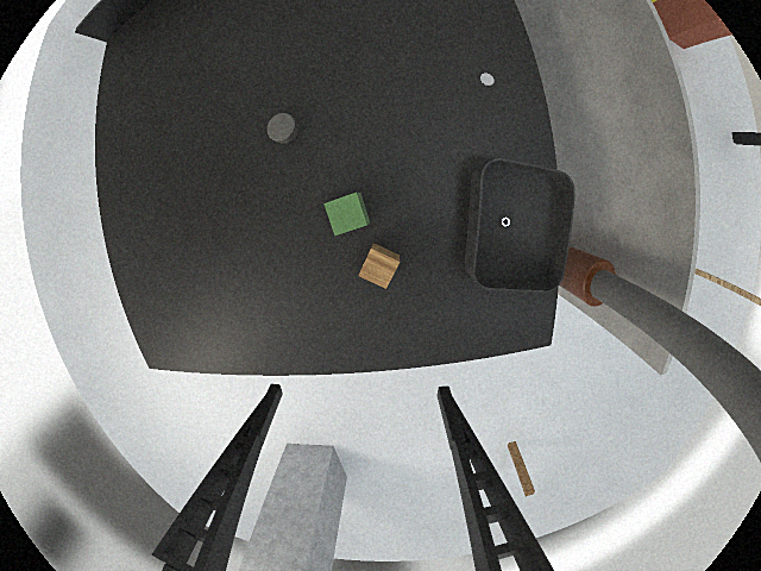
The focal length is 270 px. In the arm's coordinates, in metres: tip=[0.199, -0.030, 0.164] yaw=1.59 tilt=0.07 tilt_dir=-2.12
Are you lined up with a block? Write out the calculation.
Block: pixel (379, 265)
Spot straight below the gripper: (381, 265)
Error right in the image ≈ -0.002 m
Error up in the image ≈ 0.000 m
Image right, in the arm's axes = (cos(yaw), sin(yaw)) = (cos(1.59), sin(1.59)) = (-0.019, 1.000)
Image up, in the arm's axes = (-sin(yaw), cos(yaw)) = (-1.000, -0.019)
Move = error right × image right + error up × image up = -0.002 × (-0.019, 1.000) + 0.000 × (-1.000, -0.019) = (0.000, -0.002) m
New position = tip + move = (0.199, -0.030) + (0.000, -0.002) = (0.199, -0.032) m
Length of the move = √(0.000² + (-0.002)²) = 0.002 m
Lined up (within 0.02 m)? 0.002 < 0.02, so yes
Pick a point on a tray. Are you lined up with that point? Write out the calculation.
Tray: pixel (528, 230)
Spot straight below the gripper: (381, 265)
Error right in the image ≈ 0.229 m
Error up in the image ≈ 0.053 m
Image right, in the arm's axes = (cos(yaw), sin(yaw)) = (cos(1.59), sin(1.59)) = (-0.019, 1.000)
Image up, in the arm's axes = (-sin(yaw), cos(yaw)) = (-1.000, -0.019)
Move = error right × image right + error up × image up = 0.229 × (-0.019, 1.000) + 0.053 × (-1.000, -0.019) = (-0.057, 0.228) m
New position = tip + move = (0.199, -0.030) + (-0.057, 0.228) = (0.142, 0.198) m
Length of the move = √((-0.057)² + 0.228²) = 0.235 m
Lined up (within 0.02 m)? 0.235 ≥ 0.02, so no
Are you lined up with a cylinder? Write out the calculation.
Cylinder: pixel (282, 127)
Spot straight below the gripper: (381, 265)
Error right in the image ≈ -0.142 m
Error up in the image ≈ 0.203 m
Image right, in the arm's axes = (cos(yaw), sin(yaw)) = (cos(1.59), sin(1.59)) = (-0.019, 1.000)
Image up, in the arm's axes = (-sin(yaw), cos(yaw)) = (-1.000, -0.019)
Move = error right × image right + error up × image up = -0.142 × (-0.019, 1.000) + 0.203 × (-1.000, -0.019) = (-0.200, -0.146) m
New position = tip + move = (0.199, -0.030) + (-0.200, -0.146) = (-0.001, -0.176) m
Length of the move = √((-0.200)² + (-0.146)²) = 0.248 m
Lined up (within 0.02 m)? 0.248 ≥ 0.02, so no
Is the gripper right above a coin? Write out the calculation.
Coin: pixel (486, 79)
Spot straight below the gripper: (381, 265)
Error right in the image ≈ 0.160 m
Error up in the image ≈ 0.289 m
Image right, in the arm's axes = (cos(yaw), sin(yaw)) = (cos(1.59), sin(1.59)) = (-0.019, 1.000)
Image up, in the arm's axes = (-sin(yaw), cos(yaw)) = (-1.000, -0.019)
Move = error right × image right + error up × image up = 0.160 × (-0.019, 1.000) + 0.289 × (-1.000, -0.019) = (-0.292, 0.155) m
New position = tip + move = (0.199, -0.030) + (-0.292, 0.155) = (-0.093, 0.125) m
Length of the move = √((-0.292)² + 0.155²) = 0.331 m
Lined up (within 0.02 m)? 0.331 ≥ 0.02, so no
